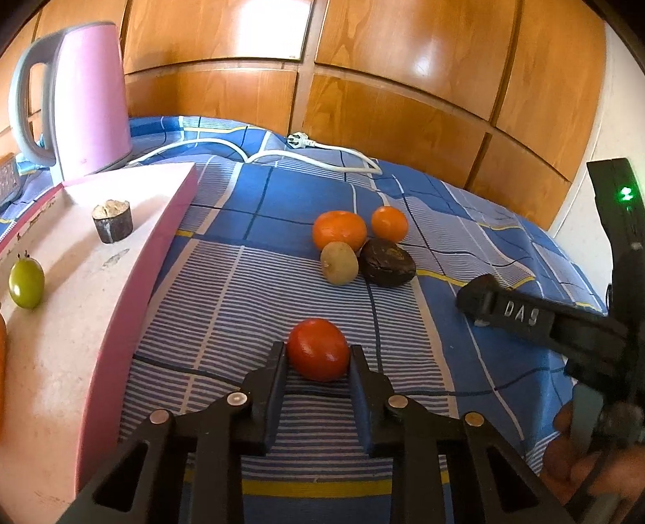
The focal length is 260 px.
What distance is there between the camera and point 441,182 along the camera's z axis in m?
0.450

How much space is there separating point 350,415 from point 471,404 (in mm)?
77

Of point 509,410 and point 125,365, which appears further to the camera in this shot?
point 509,410

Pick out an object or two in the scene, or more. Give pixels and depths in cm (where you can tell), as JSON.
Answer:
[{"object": "green tomato", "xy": [25, 278]}, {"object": "kiwi", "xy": [339, 263], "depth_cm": 16.6}, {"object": "red tomato", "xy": [318, 348], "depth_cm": 10.6}, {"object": "dark round fruit", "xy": [387, 263], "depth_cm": 17.9}, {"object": "bedspread", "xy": [243, 293], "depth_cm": 15.0}, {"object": "pink board", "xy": [121, 285]}]

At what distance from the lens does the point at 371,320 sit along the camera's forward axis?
0.513 feet

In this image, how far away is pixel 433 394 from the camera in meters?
0.119

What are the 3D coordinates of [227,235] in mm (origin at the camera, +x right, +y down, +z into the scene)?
(-75, -22, 195)

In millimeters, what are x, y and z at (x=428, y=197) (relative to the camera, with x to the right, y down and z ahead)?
(163, -102, 366)

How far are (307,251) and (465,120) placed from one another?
0.470 m

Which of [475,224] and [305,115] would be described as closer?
[475,224]

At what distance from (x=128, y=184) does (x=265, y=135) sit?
0.251 meters

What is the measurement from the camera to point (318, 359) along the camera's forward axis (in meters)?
0.104

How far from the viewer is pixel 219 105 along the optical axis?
38.8cm

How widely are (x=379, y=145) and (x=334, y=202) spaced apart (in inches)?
10.41

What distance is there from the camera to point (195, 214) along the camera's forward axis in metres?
0.209

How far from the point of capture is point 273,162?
295mm

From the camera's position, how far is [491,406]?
0.115m
